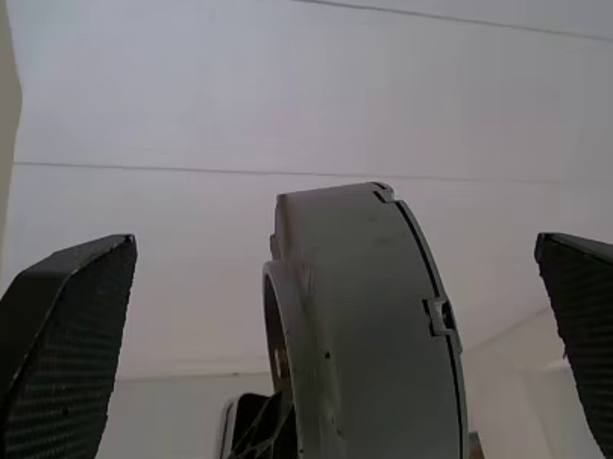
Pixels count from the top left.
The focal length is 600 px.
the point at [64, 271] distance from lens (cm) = 8
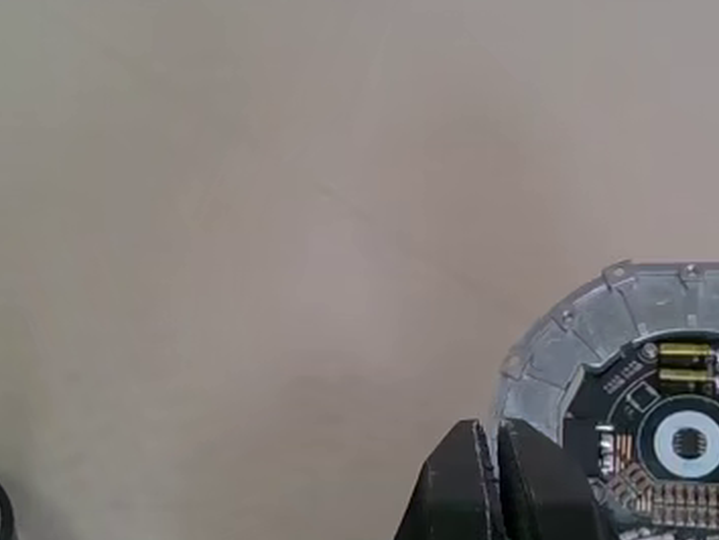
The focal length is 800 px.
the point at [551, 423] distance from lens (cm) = 18
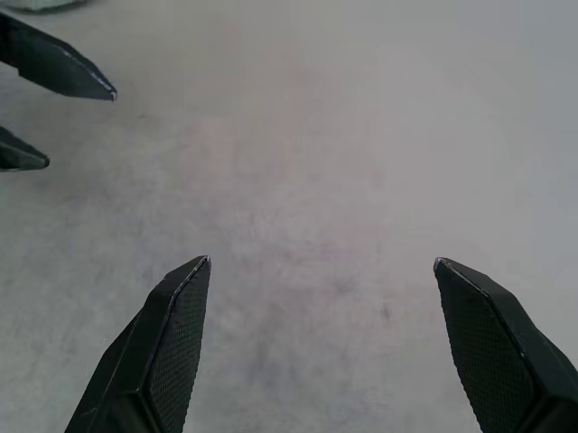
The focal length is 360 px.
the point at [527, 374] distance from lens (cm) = 6
